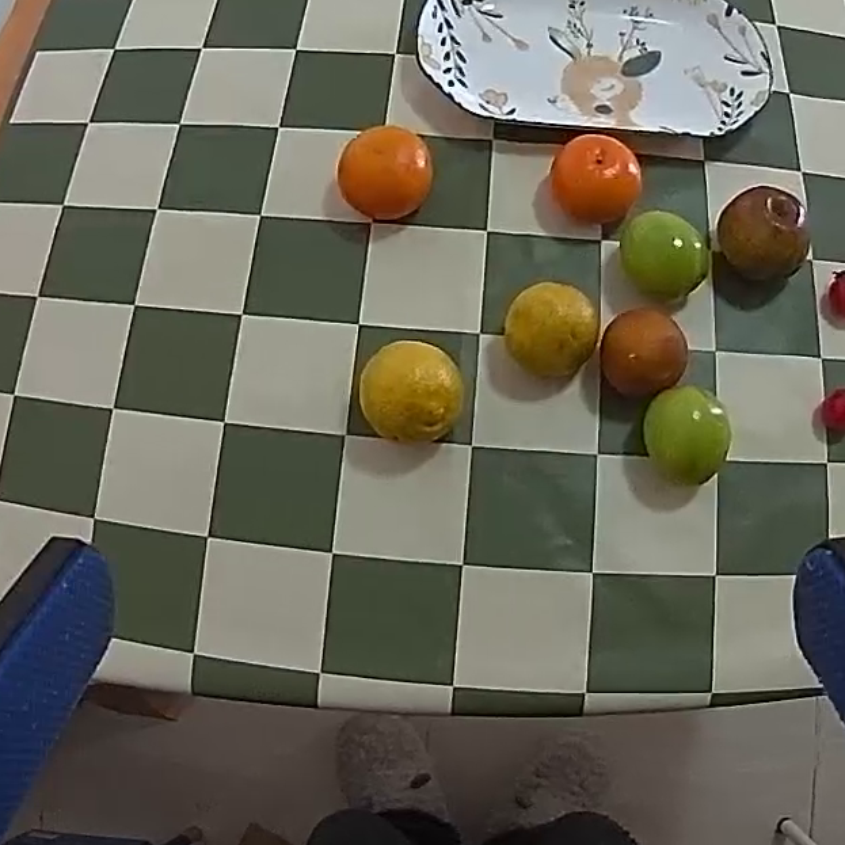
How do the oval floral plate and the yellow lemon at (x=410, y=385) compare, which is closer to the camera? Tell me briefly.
Going with the yellow lemon.

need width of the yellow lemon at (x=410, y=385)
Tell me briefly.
6.1 cm wide.

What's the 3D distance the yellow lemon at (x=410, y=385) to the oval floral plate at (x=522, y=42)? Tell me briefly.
My estimate is 30.3 cm.

